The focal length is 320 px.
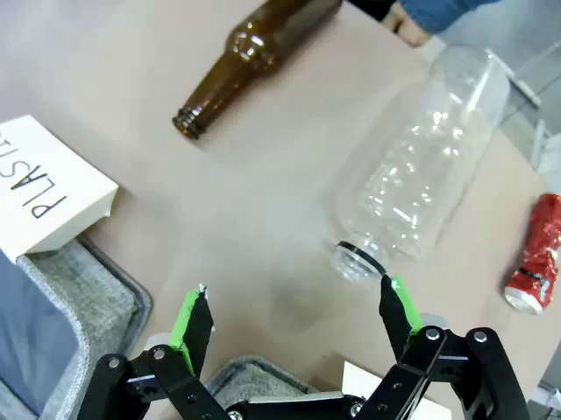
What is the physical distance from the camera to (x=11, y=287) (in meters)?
0.216

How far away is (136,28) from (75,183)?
0.178 meters

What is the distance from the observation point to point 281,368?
0.243 meters

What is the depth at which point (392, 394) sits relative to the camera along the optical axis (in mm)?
71

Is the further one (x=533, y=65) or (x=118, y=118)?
(x=533, y=65)

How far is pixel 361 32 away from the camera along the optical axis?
28.5 cm

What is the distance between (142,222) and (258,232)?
0.095 metres

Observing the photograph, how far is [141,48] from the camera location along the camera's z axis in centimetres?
25.6

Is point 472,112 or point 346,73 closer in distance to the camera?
point 472,112

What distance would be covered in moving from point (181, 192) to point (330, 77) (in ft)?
0.551

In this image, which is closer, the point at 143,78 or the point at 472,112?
the point at 472,112

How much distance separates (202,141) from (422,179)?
177mm

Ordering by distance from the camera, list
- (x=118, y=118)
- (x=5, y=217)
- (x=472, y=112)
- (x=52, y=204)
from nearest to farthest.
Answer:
(x=5, y=217), (x=52, y=204), (x=472, y=112), (x=118, y=118)

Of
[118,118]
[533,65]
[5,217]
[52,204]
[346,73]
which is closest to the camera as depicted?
[5,217]

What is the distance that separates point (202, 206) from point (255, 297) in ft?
0.276

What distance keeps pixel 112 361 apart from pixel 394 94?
30.3 cm

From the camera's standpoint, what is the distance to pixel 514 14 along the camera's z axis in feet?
3.141

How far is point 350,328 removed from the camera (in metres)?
0.255

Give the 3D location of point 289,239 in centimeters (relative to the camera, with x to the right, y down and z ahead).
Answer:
(0.8, 1.8, 25.6)

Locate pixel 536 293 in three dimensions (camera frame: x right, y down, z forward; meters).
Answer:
(0.249, 0.074, 0.233)

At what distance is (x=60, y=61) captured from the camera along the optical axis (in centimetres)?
24.6

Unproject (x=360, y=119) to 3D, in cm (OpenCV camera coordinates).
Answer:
(7.3, -8.8, 27.4)

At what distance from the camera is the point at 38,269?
0.141m
